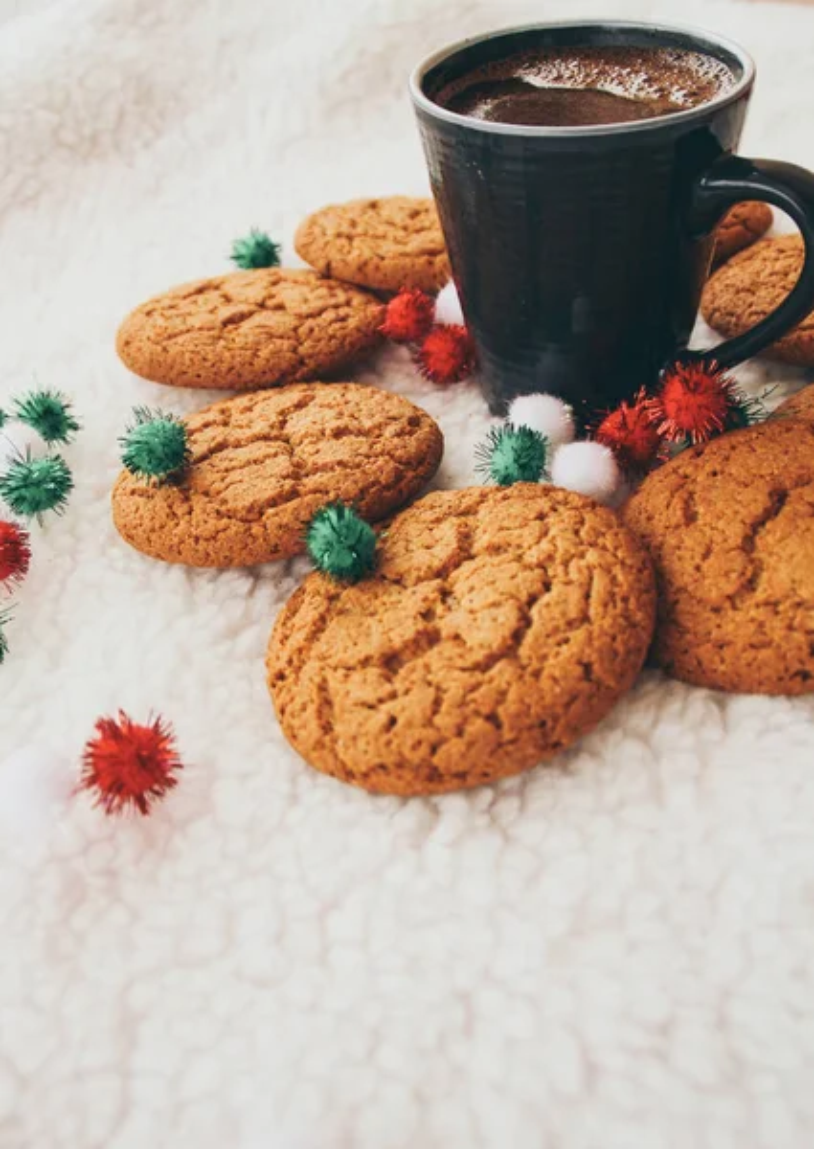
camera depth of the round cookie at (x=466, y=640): 37.1 centimetres
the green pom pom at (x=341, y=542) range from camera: 38.6 centimetres
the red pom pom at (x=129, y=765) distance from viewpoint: 36.4 centimetres
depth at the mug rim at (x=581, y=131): 37.9 centimetres
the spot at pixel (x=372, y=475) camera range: 41.7 centimetres
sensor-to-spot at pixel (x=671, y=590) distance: 38.4 centimetres
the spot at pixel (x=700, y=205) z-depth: 39.6 centimetres
